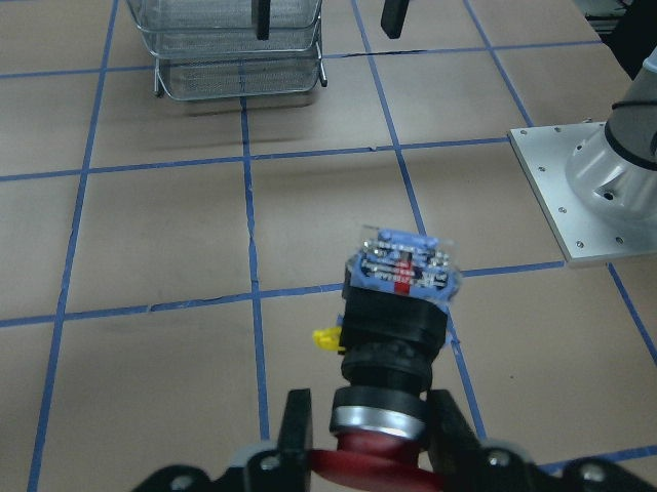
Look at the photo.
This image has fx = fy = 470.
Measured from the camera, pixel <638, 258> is 67.1 cm away.
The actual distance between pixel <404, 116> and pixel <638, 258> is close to 41.5 cm.
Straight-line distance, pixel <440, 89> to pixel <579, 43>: 34.1 cm.
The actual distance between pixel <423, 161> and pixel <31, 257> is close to 57.7 cm.
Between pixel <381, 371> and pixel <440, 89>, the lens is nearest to pixel <381, 371>.
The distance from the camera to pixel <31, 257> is 62.6 cm.
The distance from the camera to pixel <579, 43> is 94.8 cm.
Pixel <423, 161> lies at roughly 75.4 cm from the camera.
